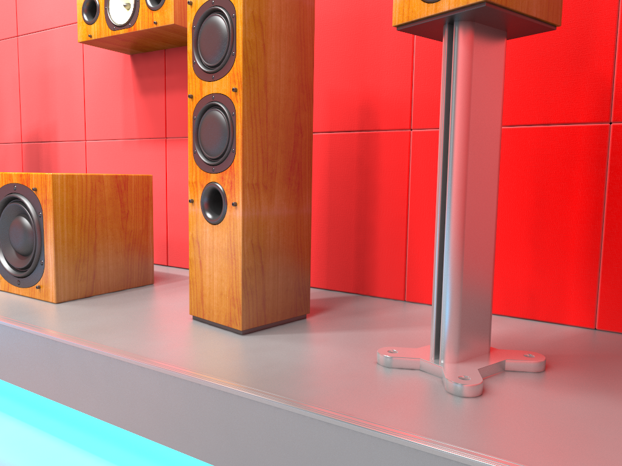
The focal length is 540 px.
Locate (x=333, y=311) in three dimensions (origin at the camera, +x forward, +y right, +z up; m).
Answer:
(1.46, 0.06, -0.21)

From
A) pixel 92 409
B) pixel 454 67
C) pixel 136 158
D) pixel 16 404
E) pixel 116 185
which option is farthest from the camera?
pixel 136 158

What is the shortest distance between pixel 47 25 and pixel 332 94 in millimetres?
1550

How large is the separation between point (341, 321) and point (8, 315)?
0.84 metres

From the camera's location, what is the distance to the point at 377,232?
162 cm

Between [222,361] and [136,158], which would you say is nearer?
[222,361]

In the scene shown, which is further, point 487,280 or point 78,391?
point 78,391

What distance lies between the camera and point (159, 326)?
1.29m

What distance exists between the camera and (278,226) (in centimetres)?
128

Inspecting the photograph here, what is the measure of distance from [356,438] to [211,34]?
0.91 m

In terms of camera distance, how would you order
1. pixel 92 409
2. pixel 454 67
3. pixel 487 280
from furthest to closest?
pixel 92 409
pixel 487 280
pixel 454 67

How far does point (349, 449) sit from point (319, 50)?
1.25 metres

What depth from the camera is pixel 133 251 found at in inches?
67.0

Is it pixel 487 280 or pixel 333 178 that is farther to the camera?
pixel 333 178

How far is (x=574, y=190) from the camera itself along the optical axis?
4.33 ft

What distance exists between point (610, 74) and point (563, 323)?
0.61 metres

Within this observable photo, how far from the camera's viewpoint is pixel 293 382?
953 mm

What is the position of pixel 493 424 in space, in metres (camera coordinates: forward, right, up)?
(0.80, 0.27, -0.29)

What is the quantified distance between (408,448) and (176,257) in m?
1.51

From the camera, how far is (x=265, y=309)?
127cm

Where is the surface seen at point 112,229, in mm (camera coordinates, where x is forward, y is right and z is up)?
(1628, -599, 10)

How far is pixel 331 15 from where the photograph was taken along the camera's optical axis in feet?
5.39

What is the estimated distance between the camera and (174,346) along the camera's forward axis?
114cm
